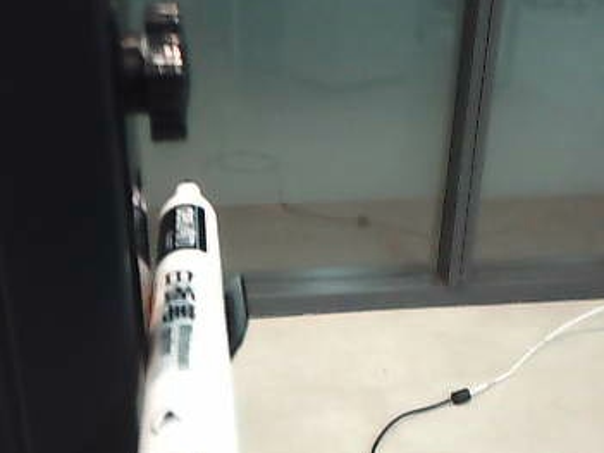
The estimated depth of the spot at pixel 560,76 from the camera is 178.0cm.
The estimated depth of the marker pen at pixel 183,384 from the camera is 13.0cm.
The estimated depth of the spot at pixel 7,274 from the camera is 13.0cm.
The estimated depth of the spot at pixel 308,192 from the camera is 183.0cm.
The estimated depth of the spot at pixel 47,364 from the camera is 13.7cm.
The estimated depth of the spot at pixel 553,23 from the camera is 172.5cm.
